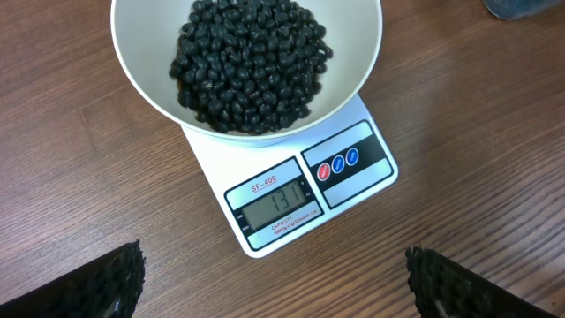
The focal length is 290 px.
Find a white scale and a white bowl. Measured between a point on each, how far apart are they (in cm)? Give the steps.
White scale: at (285, 185), depth ≈ 24.3 cm
White bowl: at (147, 20), depth ≈ 20.2 cm
Gap in the image plane ≈ 15.5 cm
Depth gap = 24.3 - 20.2 = 4.1 cm
Straight-line distance = sqrt(gap in the image plane^2 + depth gap^2) = sqrt(15.5^2 + 4.1^2) = 16.0 cm
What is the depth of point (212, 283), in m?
0.244
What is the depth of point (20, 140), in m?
0.255
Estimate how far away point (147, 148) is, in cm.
26.1
